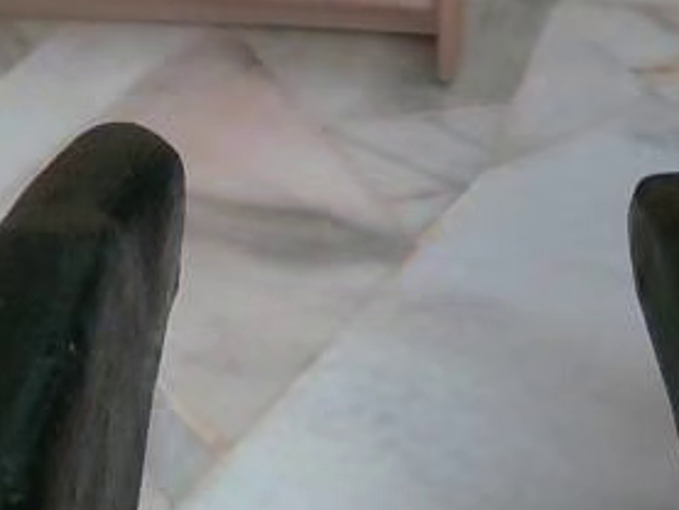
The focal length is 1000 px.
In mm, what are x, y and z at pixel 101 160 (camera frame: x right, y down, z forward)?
(-22, -9, 93)

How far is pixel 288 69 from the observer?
0.898 m

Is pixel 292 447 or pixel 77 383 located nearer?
pixel 77 383

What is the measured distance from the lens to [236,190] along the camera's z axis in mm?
825

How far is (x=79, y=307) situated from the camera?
0.226 ft

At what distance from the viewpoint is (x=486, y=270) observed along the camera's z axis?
2.533 ft

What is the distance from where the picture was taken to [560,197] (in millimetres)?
806

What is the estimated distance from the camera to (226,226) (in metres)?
0.806

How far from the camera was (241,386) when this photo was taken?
28.77 inches

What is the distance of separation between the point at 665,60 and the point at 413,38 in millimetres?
229

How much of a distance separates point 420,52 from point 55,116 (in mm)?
335

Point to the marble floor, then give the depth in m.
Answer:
(356,163), 0.835 m

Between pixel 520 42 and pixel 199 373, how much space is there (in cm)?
42.1

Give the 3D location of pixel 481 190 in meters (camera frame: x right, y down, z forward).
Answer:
(0.116, -0.054, 0.813)

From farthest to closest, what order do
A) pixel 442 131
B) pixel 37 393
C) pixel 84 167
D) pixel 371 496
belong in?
pixel 442 131 > pixel 371 496 > pixel 84 167 > pixel 37 393

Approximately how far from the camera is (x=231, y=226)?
80.5 centimetres

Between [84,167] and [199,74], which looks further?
[199,74]

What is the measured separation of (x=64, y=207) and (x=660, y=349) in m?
0.062
